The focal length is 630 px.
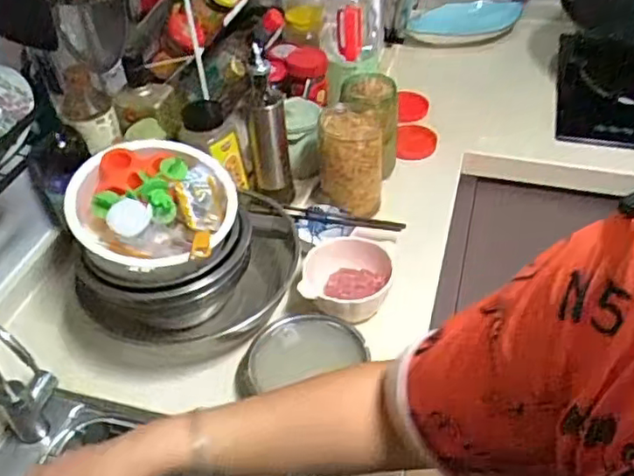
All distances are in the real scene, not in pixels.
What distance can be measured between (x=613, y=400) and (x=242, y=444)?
0.292m

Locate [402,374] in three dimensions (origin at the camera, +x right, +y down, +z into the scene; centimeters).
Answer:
(6.2, 9.8, 45.0)

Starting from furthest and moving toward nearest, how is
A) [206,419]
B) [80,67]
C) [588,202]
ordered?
[588,202]
[80,67]
[206,419]

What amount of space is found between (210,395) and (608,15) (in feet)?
3.623

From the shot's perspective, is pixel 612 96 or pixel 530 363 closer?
pixel 530 363

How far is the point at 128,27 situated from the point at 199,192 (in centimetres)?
28.1

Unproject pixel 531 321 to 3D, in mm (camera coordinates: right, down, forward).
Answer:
(110, 43, 321)

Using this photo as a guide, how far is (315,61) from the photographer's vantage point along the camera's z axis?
116.0 cm

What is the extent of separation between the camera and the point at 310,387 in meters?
0.503

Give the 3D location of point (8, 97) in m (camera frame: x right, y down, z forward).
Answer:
(-0.340, -0.154, 0.690)

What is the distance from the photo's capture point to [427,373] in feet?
1.364

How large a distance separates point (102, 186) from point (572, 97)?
0.939m

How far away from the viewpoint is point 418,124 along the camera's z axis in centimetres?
120.6

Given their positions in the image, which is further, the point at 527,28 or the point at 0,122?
the point at 527,28

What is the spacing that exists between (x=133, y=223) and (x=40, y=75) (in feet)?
0.833

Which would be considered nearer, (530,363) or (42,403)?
(530,363)

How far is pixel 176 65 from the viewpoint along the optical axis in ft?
3.233

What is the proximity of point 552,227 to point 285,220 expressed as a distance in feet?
1.848

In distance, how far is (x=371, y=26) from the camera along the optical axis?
119.5 centimetres

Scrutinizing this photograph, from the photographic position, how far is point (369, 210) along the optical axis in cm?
99.5

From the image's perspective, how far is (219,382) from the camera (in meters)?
0.825

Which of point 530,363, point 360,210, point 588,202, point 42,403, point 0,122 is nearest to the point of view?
point 530,363

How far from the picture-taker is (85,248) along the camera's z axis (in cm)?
74.3
